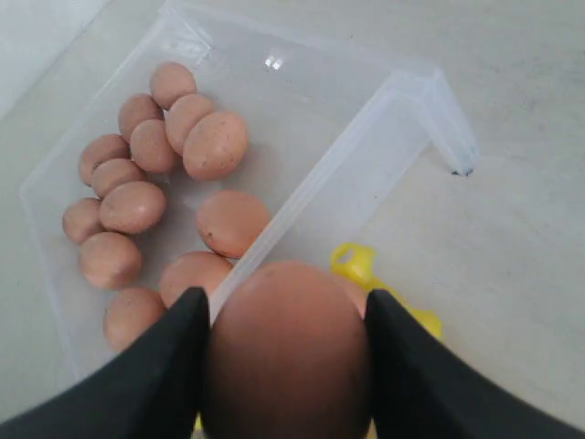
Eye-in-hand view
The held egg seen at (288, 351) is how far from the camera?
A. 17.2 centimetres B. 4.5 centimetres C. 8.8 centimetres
C
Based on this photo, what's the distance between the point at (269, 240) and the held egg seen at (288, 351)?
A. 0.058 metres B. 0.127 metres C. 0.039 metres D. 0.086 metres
B
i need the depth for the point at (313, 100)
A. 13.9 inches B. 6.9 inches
A
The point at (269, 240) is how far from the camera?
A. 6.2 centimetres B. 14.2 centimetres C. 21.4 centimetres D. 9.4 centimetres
C
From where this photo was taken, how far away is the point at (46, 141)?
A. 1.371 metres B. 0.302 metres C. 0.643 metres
C
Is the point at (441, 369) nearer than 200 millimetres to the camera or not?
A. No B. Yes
B
